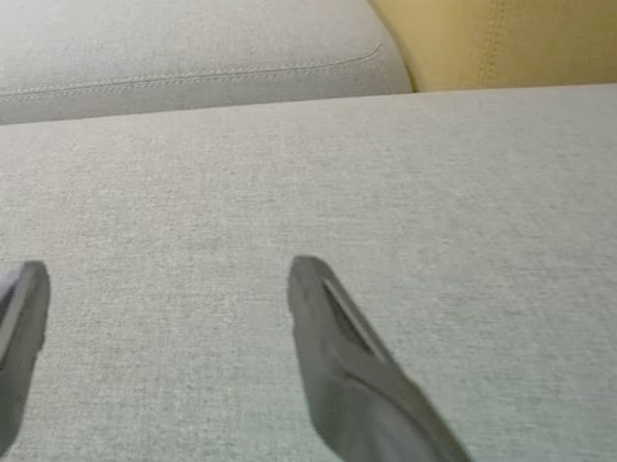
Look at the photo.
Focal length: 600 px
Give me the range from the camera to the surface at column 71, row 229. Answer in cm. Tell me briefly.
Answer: Roughly 25.6 centimetres from the viewpoint.
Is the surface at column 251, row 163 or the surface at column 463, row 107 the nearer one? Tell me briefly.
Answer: The nearer one is the surface at column 251, row 163.
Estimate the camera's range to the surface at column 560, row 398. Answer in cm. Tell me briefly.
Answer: Approximately 19.6 centimetres.
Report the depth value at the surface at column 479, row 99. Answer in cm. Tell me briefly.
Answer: Looks like 38.6 centimetres.
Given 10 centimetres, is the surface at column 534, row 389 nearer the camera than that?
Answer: no
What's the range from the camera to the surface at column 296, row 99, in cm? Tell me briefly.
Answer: The depth is 57.2 centimetres.
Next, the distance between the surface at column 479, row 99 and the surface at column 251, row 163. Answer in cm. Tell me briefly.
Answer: roughly 15.5 centimetres
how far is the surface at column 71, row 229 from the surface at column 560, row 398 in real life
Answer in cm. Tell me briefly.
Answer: About 19.5 centimetres.
